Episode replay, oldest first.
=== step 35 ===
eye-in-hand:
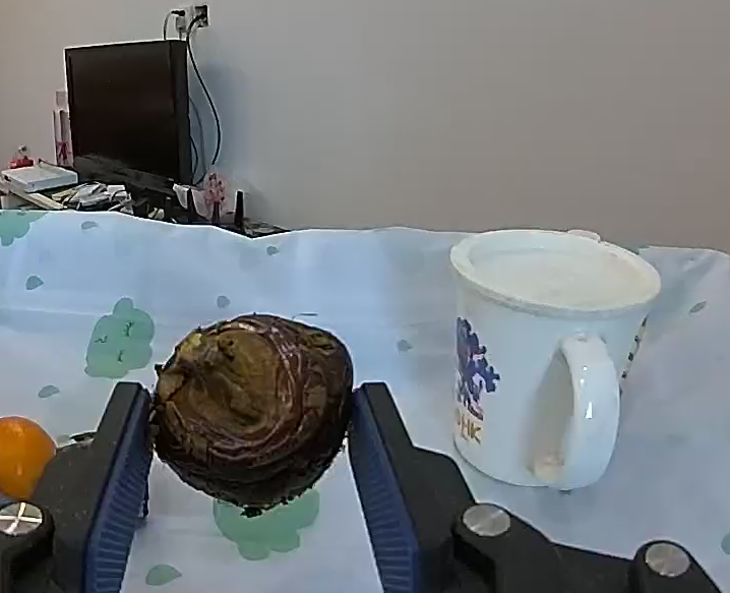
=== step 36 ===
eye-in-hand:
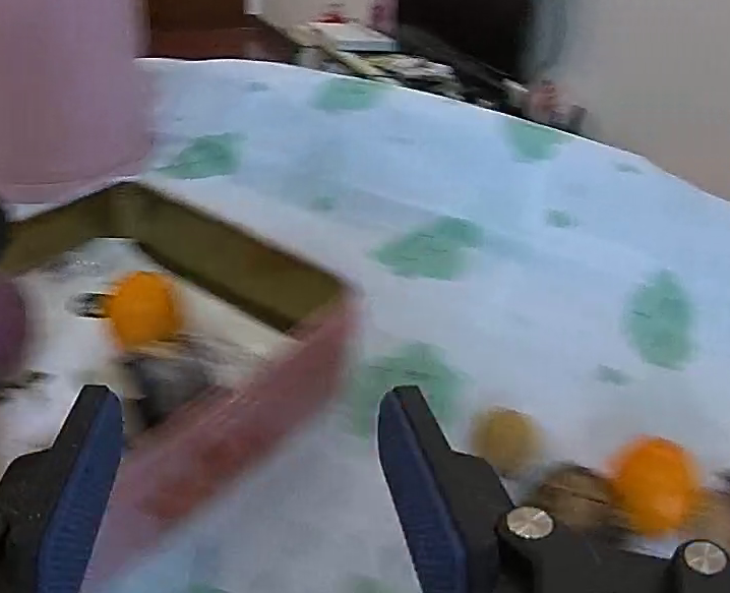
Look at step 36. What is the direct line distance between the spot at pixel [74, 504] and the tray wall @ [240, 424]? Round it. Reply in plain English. Straight-line distance, the spot at pixel [74, 504] to the tray wall @ [240, 424]: 5 inches.
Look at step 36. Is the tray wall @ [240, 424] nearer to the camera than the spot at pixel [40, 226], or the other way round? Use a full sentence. Of the tray wall @ [240, 424] and the spot at pixel [40, 226], the one nearer the lens is the tray wall @ [240, 424].
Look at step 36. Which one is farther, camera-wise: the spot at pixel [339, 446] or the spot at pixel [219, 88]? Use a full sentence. For the spot at pixel [339, 446] versus the spot at pixel [219, 88], the deeper object is the spot at pixel [219, 88].
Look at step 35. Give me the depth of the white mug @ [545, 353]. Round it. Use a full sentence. From the lens, the white mug @ [545, 353] is about 10 inches away.
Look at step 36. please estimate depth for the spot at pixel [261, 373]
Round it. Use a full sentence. Seen from the camera, the spot at pixel [261, 373] lies at a depth of 8 inches.
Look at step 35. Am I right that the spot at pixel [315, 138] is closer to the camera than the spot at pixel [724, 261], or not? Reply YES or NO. NO.
